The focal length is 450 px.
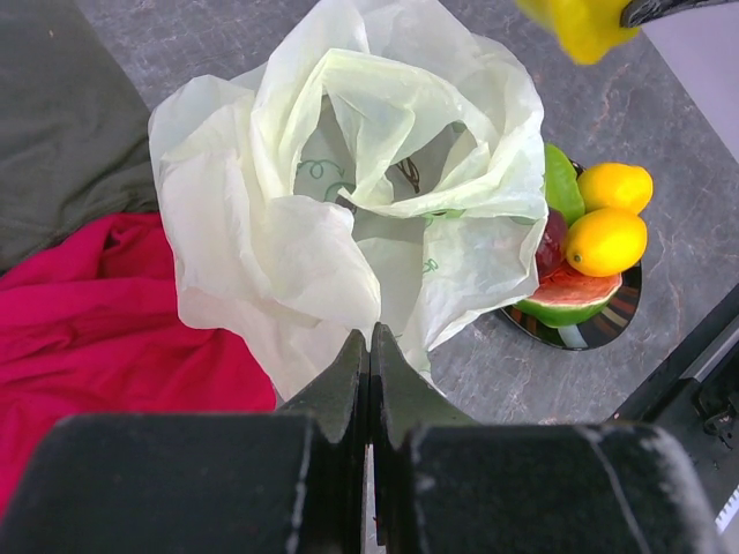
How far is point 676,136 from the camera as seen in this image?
642 millimetres

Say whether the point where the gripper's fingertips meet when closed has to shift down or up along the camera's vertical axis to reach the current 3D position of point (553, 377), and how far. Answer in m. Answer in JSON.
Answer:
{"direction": "down", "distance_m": 0.082}

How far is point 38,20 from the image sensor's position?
0.346 meters

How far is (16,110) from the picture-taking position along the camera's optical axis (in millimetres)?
332

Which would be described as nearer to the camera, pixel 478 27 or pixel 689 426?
pixel 689 426

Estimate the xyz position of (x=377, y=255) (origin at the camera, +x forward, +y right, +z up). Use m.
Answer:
(0.332, 0.001, 0.017)

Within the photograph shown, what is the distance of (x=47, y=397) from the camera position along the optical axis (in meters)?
0.289

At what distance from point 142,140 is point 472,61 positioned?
274mm

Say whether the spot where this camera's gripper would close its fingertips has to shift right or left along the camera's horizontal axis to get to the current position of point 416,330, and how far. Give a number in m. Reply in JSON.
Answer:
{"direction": "right", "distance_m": 0.025}

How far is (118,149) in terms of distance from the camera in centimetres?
35.5

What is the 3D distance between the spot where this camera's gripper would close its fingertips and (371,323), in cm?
0.4

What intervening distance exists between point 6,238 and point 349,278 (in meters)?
0.267

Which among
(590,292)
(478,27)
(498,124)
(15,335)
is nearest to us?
(15,335)

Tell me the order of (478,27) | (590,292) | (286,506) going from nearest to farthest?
(286,506) < (590,292) < (478,27)

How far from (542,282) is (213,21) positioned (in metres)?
0.413

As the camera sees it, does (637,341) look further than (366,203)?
Yes

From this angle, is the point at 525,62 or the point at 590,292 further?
the point at 525,62

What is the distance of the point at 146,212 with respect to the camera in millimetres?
356

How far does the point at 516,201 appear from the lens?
32.2 centimetres

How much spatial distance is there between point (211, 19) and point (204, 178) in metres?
0.305

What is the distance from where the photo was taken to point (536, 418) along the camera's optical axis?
1.431 ft

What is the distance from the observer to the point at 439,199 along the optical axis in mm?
313

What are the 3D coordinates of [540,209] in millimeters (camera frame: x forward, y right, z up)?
(328, 120, 50)

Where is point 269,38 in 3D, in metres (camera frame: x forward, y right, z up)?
(0.460, -0.109, 0.246)

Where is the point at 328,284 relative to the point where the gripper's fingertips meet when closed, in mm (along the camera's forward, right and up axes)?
(19, -16, 16)

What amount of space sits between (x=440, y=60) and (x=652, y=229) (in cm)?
38.3

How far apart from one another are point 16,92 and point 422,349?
35.4 centimetres
